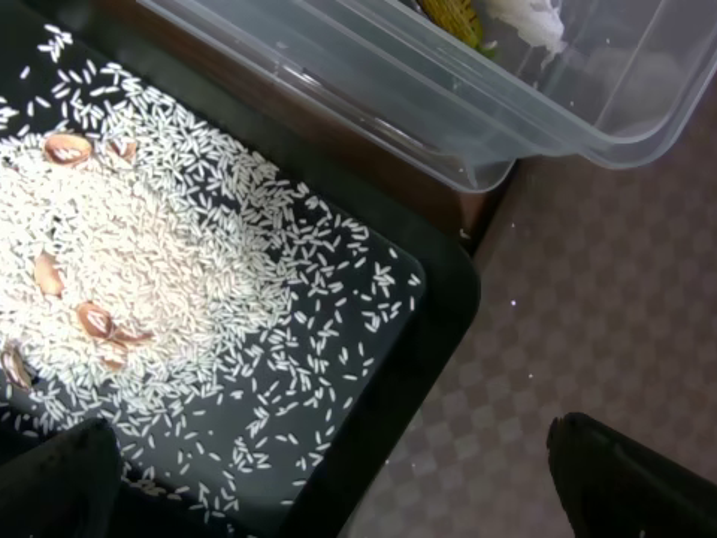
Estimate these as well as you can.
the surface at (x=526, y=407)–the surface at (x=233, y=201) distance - 18.7 centimetres
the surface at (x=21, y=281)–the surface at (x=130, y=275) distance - 4.7 centimetres
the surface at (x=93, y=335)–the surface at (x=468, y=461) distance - 19.9 centimetres
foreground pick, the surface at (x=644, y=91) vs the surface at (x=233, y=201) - The surface at (x=644, y=91)
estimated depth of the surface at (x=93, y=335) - 21.6 centimetres
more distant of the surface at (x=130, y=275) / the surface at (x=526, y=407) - The surface at (x=526, y=407)
